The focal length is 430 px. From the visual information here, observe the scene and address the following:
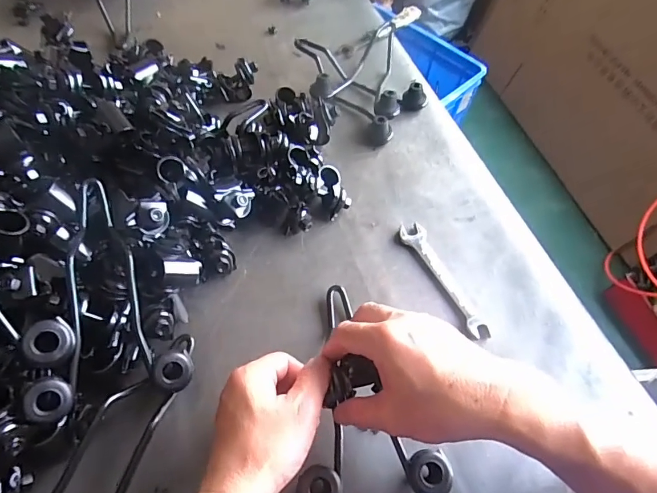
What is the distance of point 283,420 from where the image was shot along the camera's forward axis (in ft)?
0.919

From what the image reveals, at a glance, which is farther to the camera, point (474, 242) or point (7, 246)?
point (474, 242)

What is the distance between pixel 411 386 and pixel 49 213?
32.8 cm

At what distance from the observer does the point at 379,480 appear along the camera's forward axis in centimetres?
34.7

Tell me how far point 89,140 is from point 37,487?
11.19 inches

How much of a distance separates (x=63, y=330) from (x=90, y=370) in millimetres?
61

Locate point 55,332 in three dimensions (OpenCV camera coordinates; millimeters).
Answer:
(-198, 63, 314)

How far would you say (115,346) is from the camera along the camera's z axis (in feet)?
1.174

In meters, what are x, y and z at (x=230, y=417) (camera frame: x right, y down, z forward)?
(-0.066, 0.115, 0.289)

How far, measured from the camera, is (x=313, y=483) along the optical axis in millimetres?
324

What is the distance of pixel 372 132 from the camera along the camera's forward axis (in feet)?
1.810

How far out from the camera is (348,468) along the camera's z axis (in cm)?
35.1

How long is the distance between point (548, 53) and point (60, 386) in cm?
177.6

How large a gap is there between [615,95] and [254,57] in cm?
125.3

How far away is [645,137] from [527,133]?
0.451 metres

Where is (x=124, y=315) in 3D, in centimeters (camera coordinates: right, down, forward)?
(-17.4, 5.9, 36.8)

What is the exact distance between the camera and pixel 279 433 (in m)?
0.276

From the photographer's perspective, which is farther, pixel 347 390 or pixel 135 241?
pixel 135 241

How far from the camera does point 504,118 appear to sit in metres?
1.725

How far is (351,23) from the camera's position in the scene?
2.437 feet

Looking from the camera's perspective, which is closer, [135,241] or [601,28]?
[135,241]

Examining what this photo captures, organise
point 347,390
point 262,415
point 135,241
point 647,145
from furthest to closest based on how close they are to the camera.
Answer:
point 647,145 > point 135,241 > point 347,390 > point 262,415

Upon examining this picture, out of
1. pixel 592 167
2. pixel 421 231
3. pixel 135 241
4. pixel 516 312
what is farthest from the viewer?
pixel 592 167
